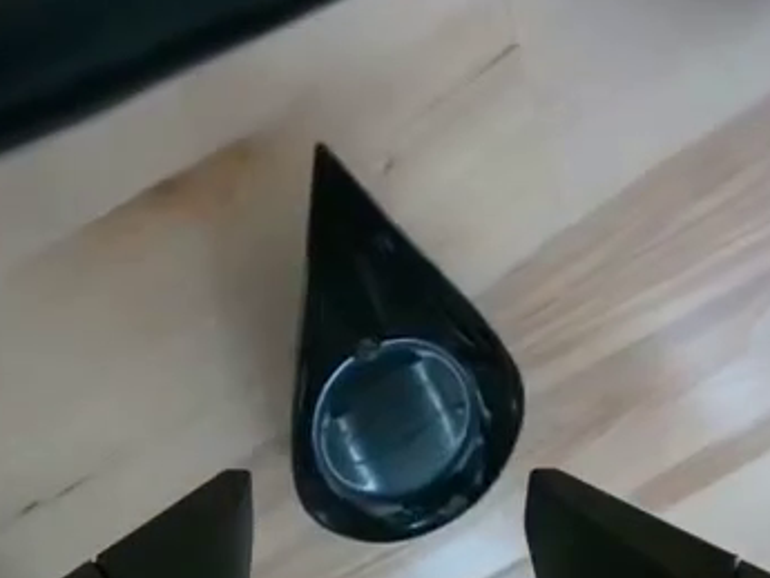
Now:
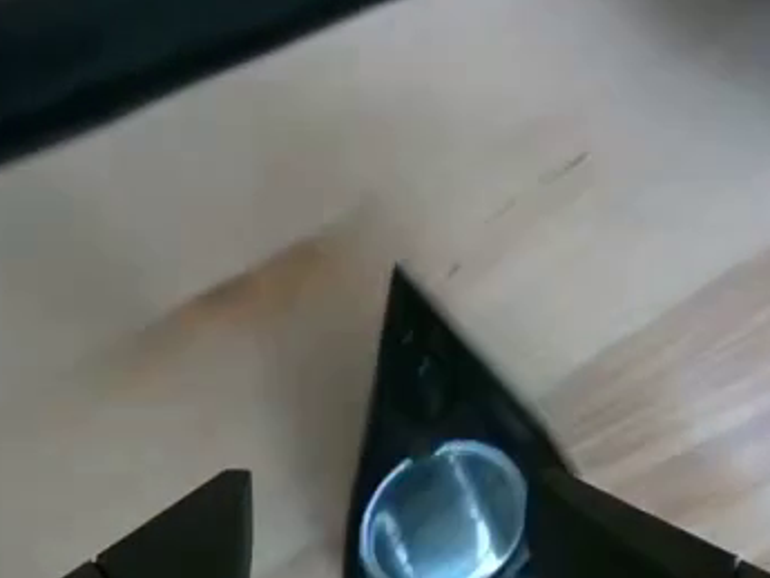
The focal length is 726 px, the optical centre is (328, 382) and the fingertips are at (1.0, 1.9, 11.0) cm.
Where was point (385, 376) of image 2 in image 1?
[317, 268]
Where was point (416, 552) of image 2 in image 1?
[367, 448]
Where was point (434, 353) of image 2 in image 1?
[369, 248]
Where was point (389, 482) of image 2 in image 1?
[335, 379]
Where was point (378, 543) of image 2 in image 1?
[329, 440]
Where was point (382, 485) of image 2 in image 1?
[328, 383]
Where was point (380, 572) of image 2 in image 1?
[333, 469]
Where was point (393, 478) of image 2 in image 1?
[339, 376]
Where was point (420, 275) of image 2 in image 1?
[354, 169]
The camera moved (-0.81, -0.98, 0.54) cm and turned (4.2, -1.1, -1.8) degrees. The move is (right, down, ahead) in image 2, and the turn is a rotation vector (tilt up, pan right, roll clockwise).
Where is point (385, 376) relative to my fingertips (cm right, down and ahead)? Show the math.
Match in image 1: (317, 268)
Lens distortion: small
With the camera's turn undone = (317, 268) rotated by (-4.2, 1.1, 1.8) degrees = (334, 322)
Shift in y = 322 - 376 = -54 px
Pixels from centre = 322 - 382 = -60 px
Depth = (focal length * move down - pixels from centre * move ahead) / shift = (726 * (-0.98) - (-60) * 0.54) / (-54) = (-711.48 - (-32.4)) / (-54) = -679.08 / (-54) = 12.6 cm
Right of the camera = (x - centre x) * depth / focal length = (385 - 328) * 12.6 / 726 = 1.0 cm
Down from the camera = (y - centre y) * depth / focal length = (376 - 382) * 12.6 / 726 = -0.1 cm
From the fingertips = (right, down, depth) - fingertips = (1.0, -0.1, 12.6) - (1.0, 1.9, 11.0) = (0.0, -2.0, 1.6) cm
Would closing now pinch that exact spot? no
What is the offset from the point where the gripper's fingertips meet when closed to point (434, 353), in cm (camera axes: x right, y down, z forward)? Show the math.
Match in image 1: (369, 248)
Lens distortion: small
With the camera's turn undone = (369, 248) rotated by (-4.2, 1.1, 1.8) degrees = (386, 304)
Shift in y = 304 - 353 = -49 px
Pixels from centre = 304 - 382 = -78 px
Depth = (focal length * move down - pixels from centre * move ahead) / shift = (726 * (-0.98) - (-78) * 0.54) / (-49) = (-711.48 - (-42.12)) / (-49) = -669.36 / (-49) = 13.7 cm
Right of the camera = (x - centre x) * depth / focal length = (434 - 328) * 13.7 / 726 = 2.0 cm
Down from the camera = (y - centre y) * depth / focal length = (353 - 382) * 13.7 / 726 = -0.5 cm
From the fingertips = (right, down, depth) - fingertips = (2.0, -0.5, 13.7) - (1.0, 1.9, 11.0) = (1.0, -2.4, 2.7) cm
Would closing now pinch that exact spot? no
